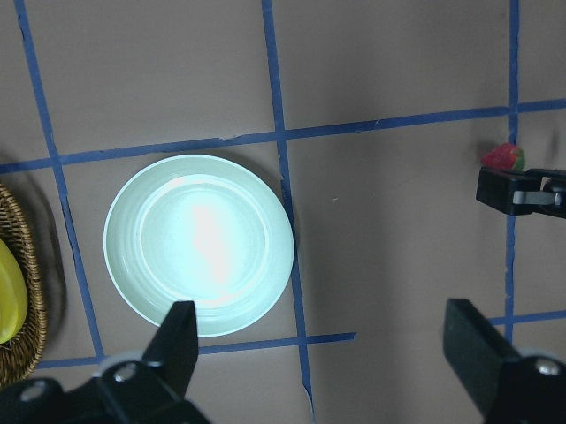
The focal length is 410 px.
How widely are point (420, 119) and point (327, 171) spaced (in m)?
0.108

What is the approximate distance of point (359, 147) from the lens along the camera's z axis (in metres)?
0.430

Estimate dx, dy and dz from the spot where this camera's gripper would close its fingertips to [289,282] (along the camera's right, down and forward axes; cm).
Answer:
(-1.2, 4.2, 30.4)

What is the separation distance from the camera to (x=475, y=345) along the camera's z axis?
0.121 m

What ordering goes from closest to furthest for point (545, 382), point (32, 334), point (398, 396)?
point (545, 382) → point (32, 334) → point (398, 396)

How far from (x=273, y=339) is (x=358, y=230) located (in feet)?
0.531

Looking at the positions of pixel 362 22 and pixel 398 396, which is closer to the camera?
pixel 362 22

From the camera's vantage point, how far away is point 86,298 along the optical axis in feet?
1.537

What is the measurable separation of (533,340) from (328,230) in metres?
0.276

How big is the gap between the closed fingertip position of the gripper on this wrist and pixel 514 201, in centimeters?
22.4

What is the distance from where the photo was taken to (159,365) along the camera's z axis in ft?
0.357

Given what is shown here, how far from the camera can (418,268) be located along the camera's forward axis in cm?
46.0

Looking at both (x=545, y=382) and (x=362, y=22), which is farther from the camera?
(x=362, y=22)

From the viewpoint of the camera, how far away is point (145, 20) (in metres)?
0.402

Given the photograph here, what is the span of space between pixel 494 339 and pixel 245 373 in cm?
42.1

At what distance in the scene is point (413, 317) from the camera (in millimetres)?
473

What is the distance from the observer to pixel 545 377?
96 millimetres

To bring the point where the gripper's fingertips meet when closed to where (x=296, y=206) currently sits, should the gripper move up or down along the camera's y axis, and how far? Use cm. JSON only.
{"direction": "up", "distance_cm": 4.3}

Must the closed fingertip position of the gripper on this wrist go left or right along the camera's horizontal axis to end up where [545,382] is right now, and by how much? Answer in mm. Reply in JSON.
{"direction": "right", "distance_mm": 47}

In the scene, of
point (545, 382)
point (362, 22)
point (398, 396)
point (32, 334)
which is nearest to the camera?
point (545, 382)

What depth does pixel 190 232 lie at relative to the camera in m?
0.445

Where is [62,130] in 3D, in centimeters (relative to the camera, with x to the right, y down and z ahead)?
(-23.5, -8.3, 42.6)

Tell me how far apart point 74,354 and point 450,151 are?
0.483m

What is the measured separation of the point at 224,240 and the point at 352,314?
0.168 metres

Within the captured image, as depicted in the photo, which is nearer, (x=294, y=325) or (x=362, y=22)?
(x=362, y=22)

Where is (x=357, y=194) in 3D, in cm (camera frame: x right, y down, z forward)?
(7.2, -1.7, 44.1)

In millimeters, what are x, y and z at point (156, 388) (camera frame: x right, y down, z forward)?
(-31, 41, 95)
